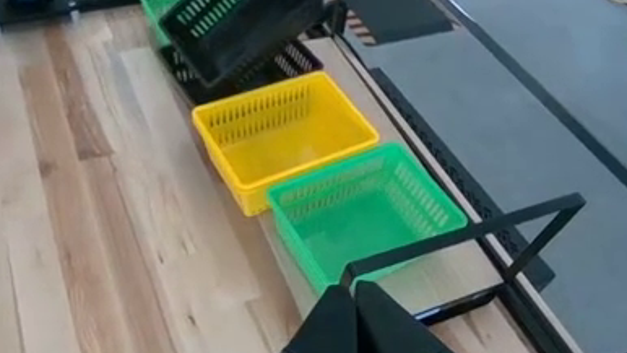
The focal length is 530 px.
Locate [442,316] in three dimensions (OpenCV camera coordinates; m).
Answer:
(0.125, 0.136, 0.506)

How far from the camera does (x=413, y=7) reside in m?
2.549

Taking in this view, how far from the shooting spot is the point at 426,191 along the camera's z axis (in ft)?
1.684

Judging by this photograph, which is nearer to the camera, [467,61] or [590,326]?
[590,326]

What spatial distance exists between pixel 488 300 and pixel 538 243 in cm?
10.5

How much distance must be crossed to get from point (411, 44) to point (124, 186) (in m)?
1.956

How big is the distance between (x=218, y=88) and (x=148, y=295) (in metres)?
0.259

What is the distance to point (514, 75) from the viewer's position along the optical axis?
2290 mm

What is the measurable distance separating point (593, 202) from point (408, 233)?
1.579 m

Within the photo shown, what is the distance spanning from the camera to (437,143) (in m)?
1.131

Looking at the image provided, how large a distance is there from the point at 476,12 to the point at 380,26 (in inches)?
20.86

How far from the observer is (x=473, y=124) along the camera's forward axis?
2.043m

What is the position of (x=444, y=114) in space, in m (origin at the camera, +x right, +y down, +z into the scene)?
(0.498, -0.232, 2.057)

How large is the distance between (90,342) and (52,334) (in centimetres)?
3.5

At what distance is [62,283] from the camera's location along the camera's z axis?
1.623ft

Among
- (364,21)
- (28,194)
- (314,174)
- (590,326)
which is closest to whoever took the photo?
(314,174)

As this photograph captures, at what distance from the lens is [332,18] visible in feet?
2.596

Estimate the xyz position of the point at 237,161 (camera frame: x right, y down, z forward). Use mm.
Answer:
(-82, -15, 574)

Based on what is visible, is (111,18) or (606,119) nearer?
(111,18)

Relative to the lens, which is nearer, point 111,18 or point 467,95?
point 111,18

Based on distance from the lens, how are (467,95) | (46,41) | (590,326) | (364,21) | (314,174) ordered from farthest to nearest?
(364,21)
(467,95)
(590,326)
(46,41)
(314,174)

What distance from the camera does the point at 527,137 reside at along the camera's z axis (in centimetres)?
203.4

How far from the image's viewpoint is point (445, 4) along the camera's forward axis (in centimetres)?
260.9
